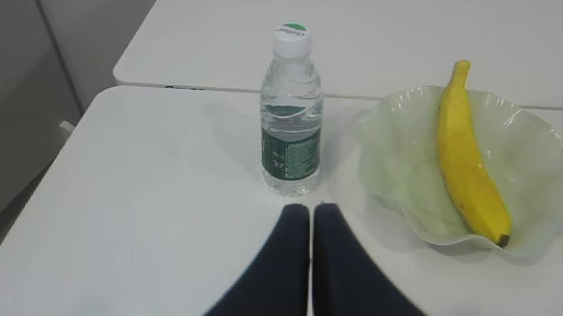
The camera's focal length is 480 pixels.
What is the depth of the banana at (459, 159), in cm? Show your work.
Physical size ≈ 4.3 cm
Edges: (439, 165), (482, 154)
Size in pixels = √((482 - 439)² + (165 - 154)²) = 44 px
Depth = focal length × physical size / size in pixels = 480 × 4.3 / 44 = 46.9 cm
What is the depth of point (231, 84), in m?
0.62
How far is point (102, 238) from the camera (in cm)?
43.7
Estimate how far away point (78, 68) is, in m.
1.38
